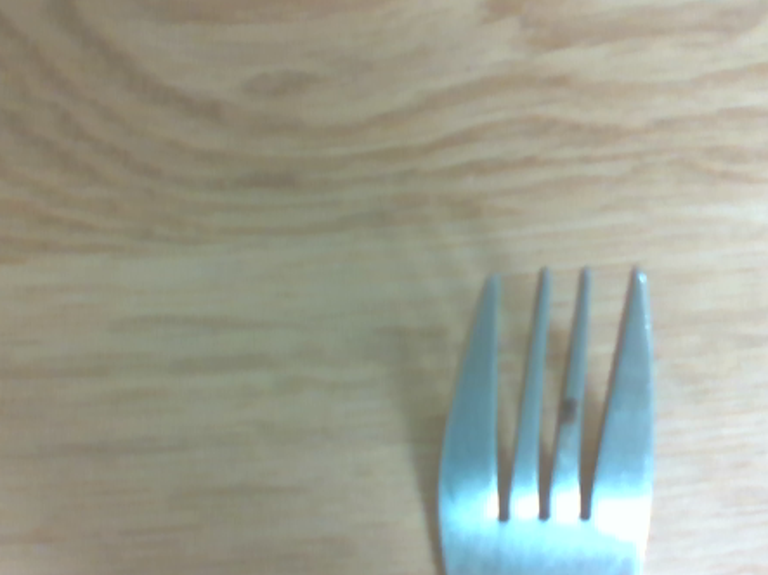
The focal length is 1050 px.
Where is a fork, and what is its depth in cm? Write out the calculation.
Position in the image: (543, 568)
Opposite edges: (441, 518), (649, 518)
Size in the image = 649 − 441 = 208 px
Physical size ≈ 2.8 cm
Distance from the camera = focal length × physical size / size in the image = 1050 × 2.8 / 208 = 14.1 cm
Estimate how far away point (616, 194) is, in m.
0.142
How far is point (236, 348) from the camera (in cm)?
14.3
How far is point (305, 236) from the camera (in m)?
0.142
